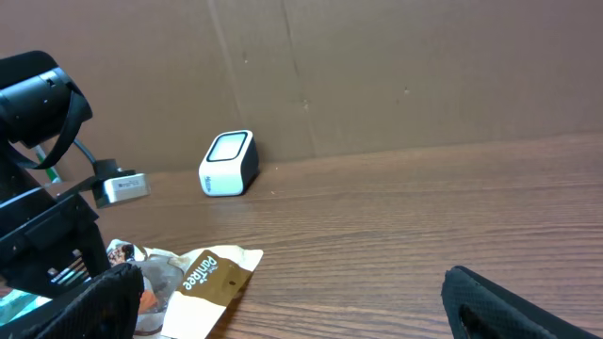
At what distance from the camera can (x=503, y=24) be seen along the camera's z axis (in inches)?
18.54

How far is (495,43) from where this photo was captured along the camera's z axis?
48.5 centimetres

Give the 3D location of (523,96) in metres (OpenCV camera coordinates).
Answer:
(0.377, -0.120, 0.508)

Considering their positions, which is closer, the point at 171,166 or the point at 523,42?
the point at 523,42

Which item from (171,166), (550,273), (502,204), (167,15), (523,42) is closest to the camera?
(550,273)

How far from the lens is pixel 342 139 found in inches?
24.80

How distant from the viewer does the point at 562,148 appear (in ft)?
1.57

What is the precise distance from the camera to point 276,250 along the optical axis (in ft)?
1.33

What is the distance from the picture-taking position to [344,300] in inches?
12.22

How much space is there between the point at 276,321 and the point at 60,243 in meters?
0.20

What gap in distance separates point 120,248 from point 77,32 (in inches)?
22.39

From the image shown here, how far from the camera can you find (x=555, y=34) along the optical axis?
0.46 m

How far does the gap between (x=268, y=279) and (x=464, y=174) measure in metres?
0.34

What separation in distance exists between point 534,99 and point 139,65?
0.78 metres

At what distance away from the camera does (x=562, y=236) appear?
0.32 m

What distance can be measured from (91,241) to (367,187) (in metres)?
0.38

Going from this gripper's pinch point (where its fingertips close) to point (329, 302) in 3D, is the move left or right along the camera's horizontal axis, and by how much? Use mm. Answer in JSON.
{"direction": "right", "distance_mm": 31}

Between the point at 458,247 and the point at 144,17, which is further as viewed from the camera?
the point at 144,17

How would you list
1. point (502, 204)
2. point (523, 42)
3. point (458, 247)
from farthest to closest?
1. point (523, 42)
2. point (502, 204)
3. point (458, 247)

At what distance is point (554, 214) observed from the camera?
355mm

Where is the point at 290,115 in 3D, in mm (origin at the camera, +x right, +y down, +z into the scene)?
(-17, -110, 635)

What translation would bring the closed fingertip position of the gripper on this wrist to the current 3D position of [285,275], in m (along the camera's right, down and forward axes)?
(-0.016, 0.091, 0.265)

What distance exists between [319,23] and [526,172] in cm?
40.7

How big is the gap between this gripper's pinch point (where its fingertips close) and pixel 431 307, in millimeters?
244

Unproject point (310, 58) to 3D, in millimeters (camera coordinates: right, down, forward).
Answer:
(22, -205, 572)

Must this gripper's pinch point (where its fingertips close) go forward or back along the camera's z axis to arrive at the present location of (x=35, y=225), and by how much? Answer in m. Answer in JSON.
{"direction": "forward", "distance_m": 0.128}

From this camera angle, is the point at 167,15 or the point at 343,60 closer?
the point at 343,60
